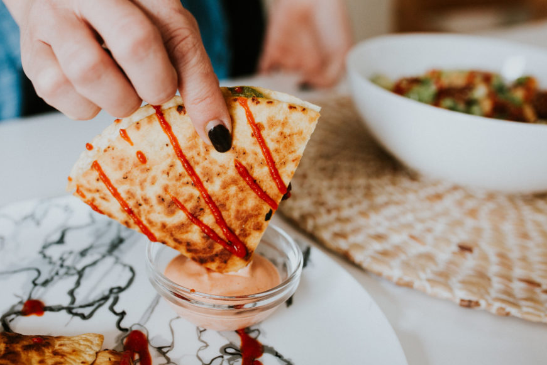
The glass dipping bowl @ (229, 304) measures sixty-eight millimetres across.
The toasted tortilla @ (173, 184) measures one hundred seven millimetres across.
